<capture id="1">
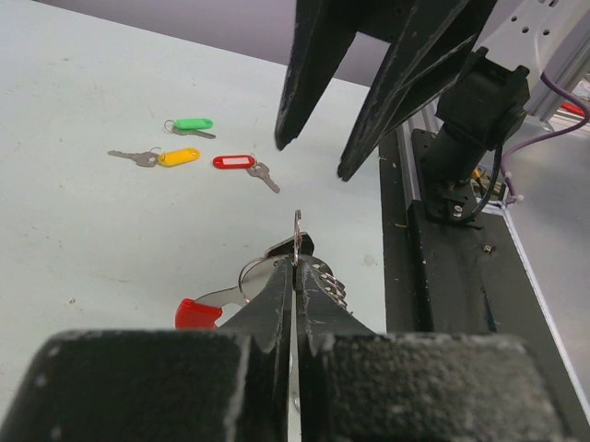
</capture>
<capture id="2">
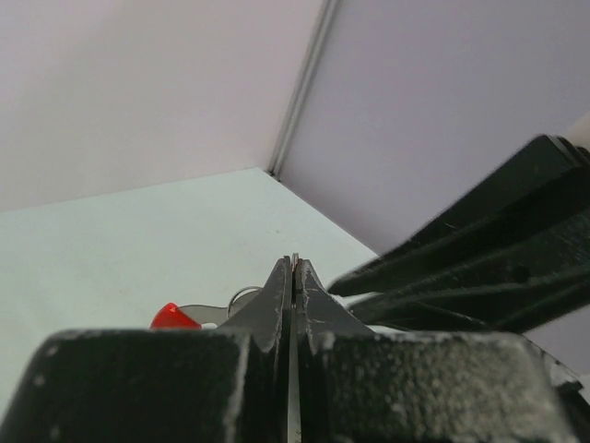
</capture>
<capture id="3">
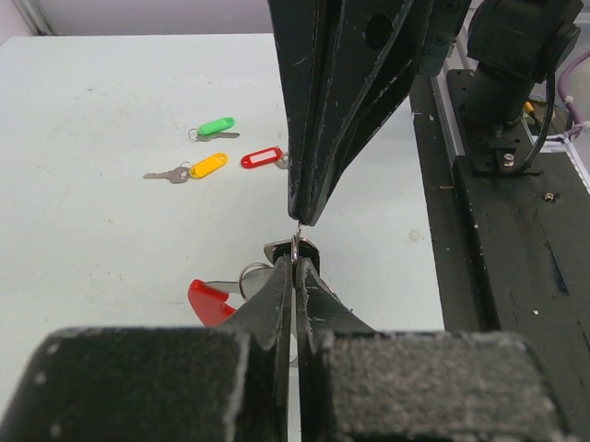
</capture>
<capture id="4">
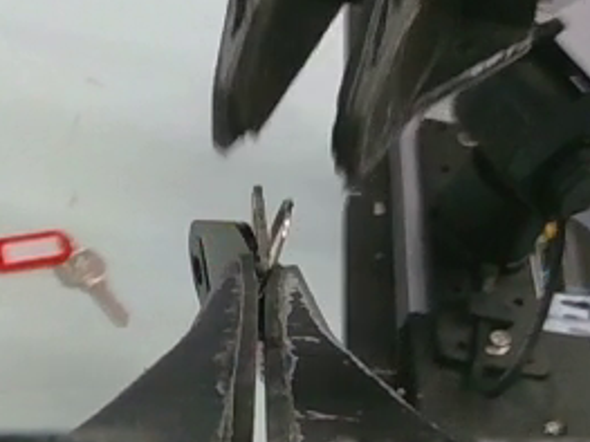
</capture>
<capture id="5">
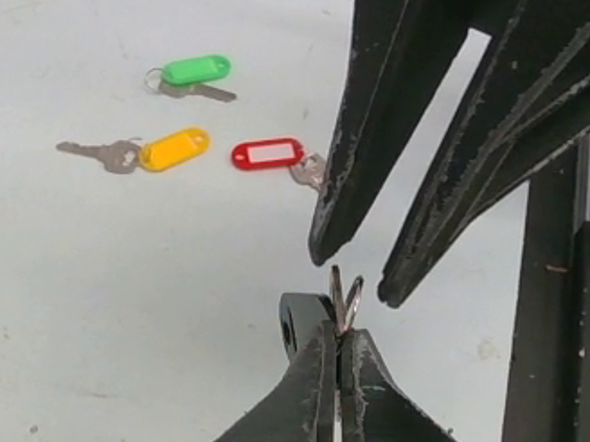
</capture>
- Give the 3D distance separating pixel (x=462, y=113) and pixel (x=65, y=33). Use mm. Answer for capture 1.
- Estimated: 603 mm.
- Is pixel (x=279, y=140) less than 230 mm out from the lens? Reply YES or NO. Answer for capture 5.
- NO
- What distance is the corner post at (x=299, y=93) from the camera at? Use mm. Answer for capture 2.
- Approximately 931 mm.
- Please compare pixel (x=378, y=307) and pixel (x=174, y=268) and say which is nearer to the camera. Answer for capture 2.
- Looks like pixel (x=378, y=307).
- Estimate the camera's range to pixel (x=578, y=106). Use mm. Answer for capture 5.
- About 167 mm.
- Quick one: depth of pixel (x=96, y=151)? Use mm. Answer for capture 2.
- 614 mm or so.
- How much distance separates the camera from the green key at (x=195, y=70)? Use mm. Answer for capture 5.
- About 508 mm from the camera.
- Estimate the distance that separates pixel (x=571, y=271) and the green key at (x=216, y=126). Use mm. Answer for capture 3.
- About 405 mm apart.
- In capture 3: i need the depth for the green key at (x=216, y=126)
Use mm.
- The camera is 457 mm from the green key at (x=216, y=126).
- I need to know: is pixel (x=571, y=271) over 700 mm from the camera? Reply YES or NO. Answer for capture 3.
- NO
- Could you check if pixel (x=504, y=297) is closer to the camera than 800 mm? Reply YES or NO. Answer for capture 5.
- YES
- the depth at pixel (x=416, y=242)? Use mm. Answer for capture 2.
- Pixel (x=416, y=242) sits about 175 mm away.
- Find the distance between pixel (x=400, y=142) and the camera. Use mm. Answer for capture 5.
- The camera is 165 mm from pixel (x=400, y=142).
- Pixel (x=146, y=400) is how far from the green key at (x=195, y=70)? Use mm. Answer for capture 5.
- It comes to 238 mm.
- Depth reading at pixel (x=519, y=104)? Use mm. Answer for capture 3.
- That's 390 mm.
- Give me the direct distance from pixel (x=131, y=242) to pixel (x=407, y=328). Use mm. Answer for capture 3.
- Just about 271 mm.
